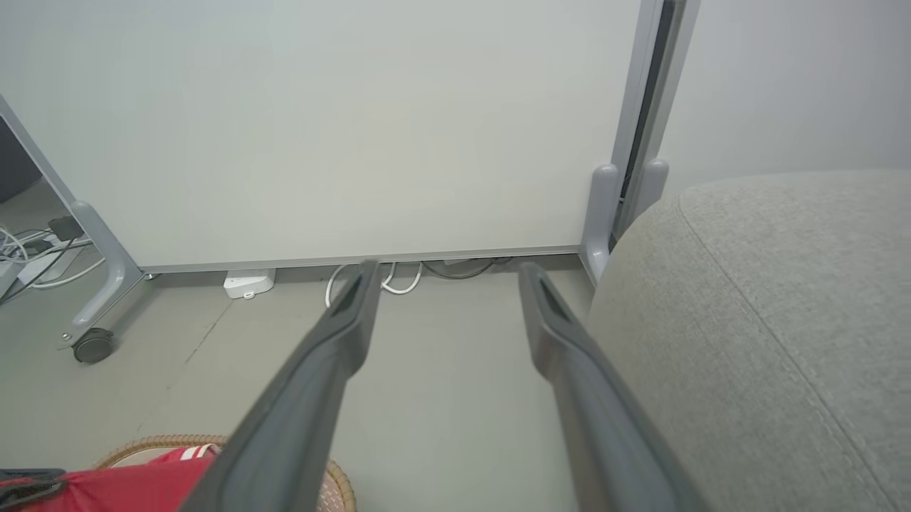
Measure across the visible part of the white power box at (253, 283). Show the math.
Physical size ≈ 10.0 cm
Edges: (223, 285), (273, 283)
Size in the image = √((273 − 223)² + (285 − 283)²) = 50 px
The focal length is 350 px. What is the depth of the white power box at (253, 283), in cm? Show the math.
Depth = focal length × physical size / size in the image = 350 × 10.0 / 50 = 70.0 cm
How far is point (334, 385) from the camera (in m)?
0.074
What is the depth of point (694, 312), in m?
0.228
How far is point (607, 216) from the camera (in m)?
0.614
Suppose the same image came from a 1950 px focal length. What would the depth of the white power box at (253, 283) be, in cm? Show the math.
Depth = focal length × physical size / size in the image = 1950 × 10.0 / 50 = 390.0 cm
